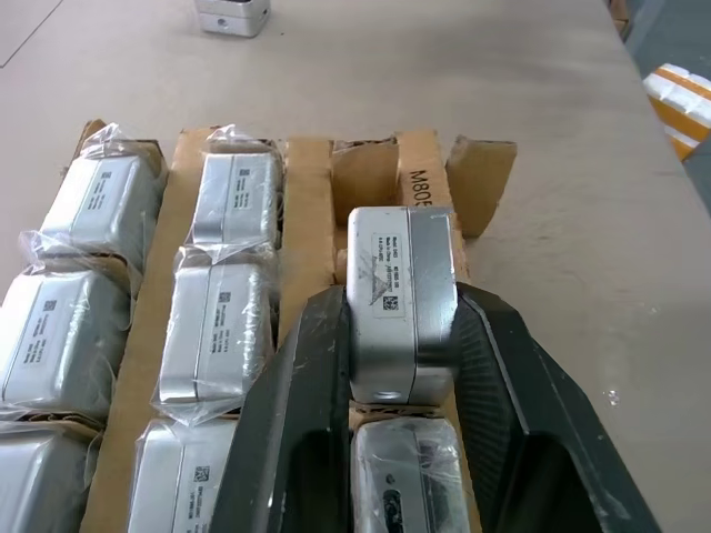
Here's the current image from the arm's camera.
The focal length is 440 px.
<question>Need the farther of point [193, 93] and point [289, 150] from the camera.</question>
<answer>Of point [193, 93] and point [289, 150], the one sitting further away is point [193, 93].</answer>
<question>Can you tell me which is farther away, point [71, 405] or point [241, 109]?</question>
<answer>Of point [71, 405] and point [241, 109], the one with the larger depth is point [241, 109].</answer>
<question>What's the camera depth reading for point [252, 264]?</question>
<answer>From the lens, point [252, 264] is about 12.8 cm away.</answer>
<question>Tell me the distance between the camera and point [376, 337].</question>
<answer>The z-distance from the camera to point [376, 337] is 8.7 cm.</answer>
<question>Give the depth of point [44, 393] relative to the camera.</question>
<answer>The distance between the lens and point [44, 393] is 10.5 cm.</answer>
<question>Compute the norm of the vector from point [44, 393] to point [252, 264].</question>
<answer>The segment joining point [44, 393] and point [252, 264] has a length of 6.0 cm.</answer>
